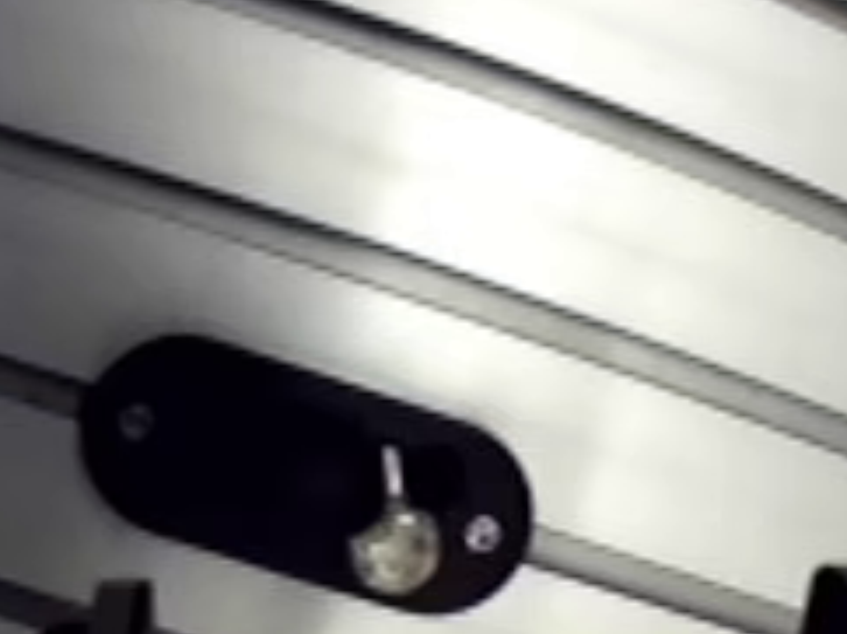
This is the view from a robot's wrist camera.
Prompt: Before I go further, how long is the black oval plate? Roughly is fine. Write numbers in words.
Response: eleven centimetres

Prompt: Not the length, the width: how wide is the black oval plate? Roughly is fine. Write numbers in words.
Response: four centimetres

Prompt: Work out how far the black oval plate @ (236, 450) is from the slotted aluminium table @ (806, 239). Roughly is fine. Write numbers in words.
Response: fifteen centimetres

